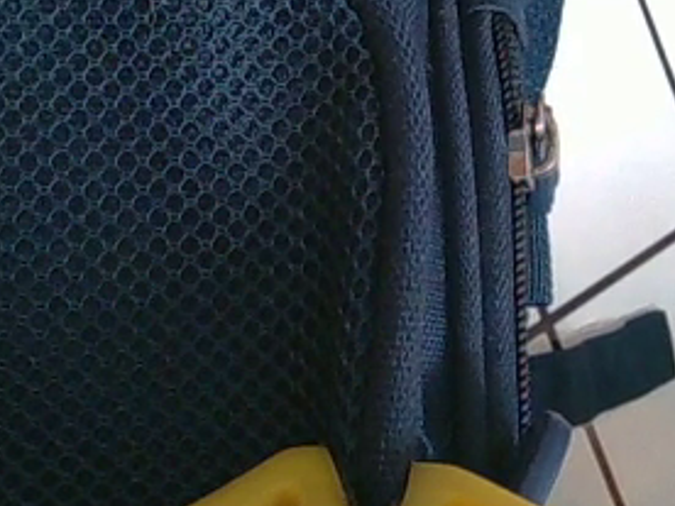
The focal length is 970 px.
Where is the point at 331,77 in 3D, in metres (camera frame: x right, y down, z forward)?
(-0.001, -0.020, 0.110)

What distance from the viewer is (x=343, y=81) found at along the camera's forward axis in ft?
0.363

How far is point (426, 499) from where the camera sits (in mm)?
84

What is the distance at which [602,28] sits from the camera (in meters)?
0.342

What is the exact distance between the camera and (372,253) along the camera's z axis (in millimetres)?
106

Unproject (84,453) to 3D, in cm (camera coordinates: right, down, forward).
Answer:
(-2.8, 2.2, 11.1)

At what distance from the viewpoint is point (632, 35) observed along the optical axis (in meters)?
0.350

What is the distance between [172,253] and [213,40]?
0.083ft

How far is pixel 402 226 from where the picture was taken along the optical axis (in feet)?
0.348

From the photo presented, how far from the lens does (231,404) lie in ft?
0.353

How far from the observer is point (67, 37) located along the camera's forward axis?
4.39 inches

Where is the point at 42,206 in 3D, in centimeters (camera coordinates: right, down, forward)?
(-3.4, -0.5, 11.2)

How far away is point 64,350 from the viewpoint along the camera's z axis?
0.110 meters

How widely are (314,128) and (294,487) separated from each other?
42 mm
